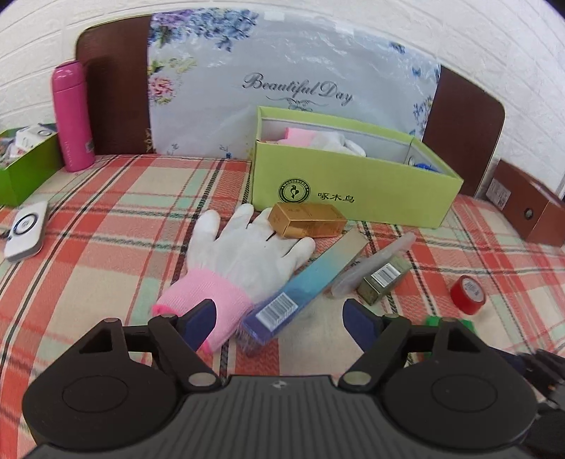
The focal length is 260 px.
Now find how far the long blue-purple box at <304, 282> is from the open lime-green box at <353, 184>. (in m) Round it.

About 0.15 metres

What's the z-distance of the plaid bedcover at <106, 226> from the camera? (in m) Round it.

About 0.25 metres

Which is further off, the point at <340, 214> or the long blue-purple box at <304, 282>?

The point at <340, 214>

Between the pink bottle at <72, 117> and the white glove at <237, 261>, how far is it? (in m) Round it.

About 0.38 metres

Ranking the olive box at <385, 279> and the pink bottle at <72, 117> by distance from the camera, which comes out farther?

The pink bottle

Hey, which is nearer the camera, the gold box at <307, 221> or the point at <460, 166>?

The gold box at <307, 221>

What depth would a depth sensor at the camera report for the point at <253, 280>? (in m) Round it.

About 0.22 metres

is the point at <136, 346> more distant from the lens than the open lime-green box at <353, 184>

Nope

